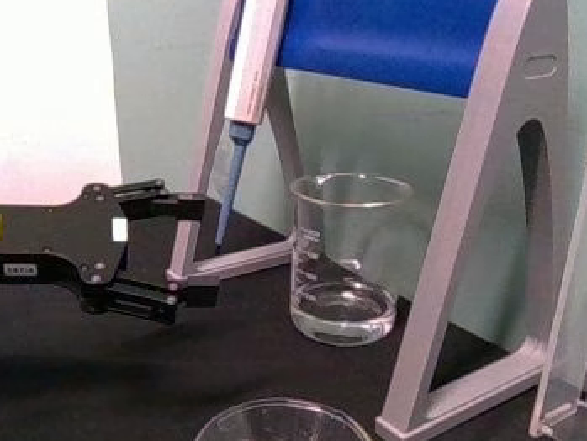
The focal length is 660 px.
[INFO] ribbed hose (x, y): Not in this picture
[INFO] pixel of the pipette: (251, 37)
